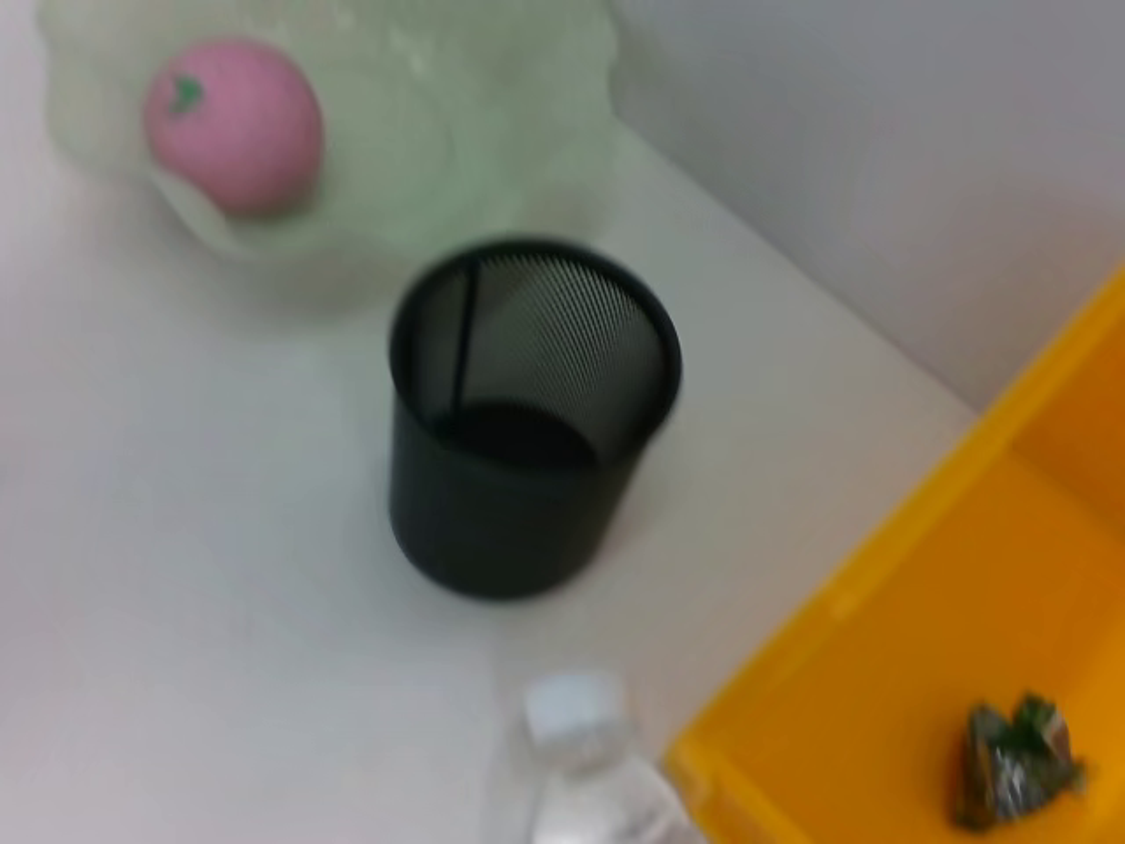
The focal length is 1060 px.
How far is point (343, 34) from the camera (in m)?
0.479
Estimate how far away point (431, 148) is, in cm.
45.7
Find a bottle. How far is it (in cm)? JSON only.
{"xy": [603, 795], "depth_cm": 33.1}
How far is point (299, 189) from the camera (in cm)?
41.0
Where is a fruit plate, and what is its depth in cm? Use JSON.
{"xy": [463, 104], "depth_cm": 47.2}
